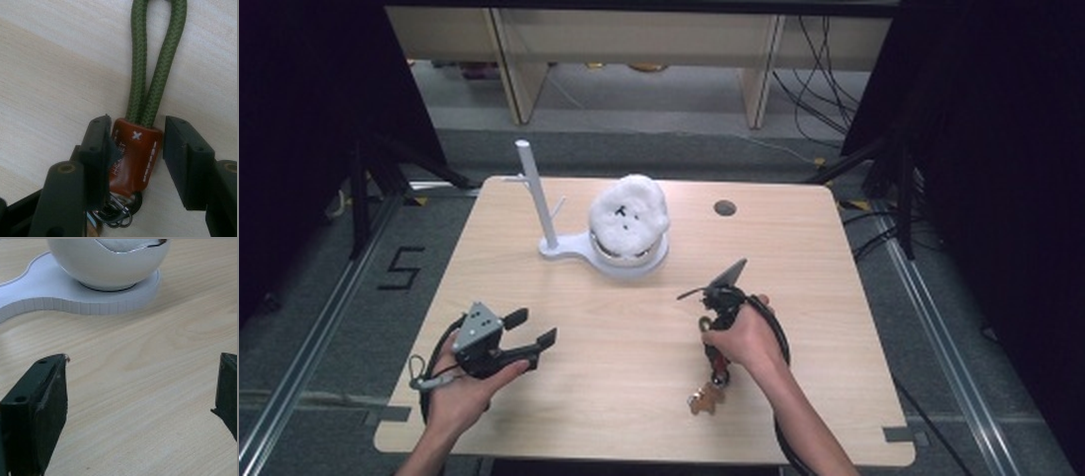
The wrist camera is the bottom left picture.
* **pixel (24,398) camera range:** 0.072 meters
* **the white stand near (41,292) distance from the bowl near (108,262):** 0.086 meters
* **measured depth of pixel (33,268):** 0.327 meters
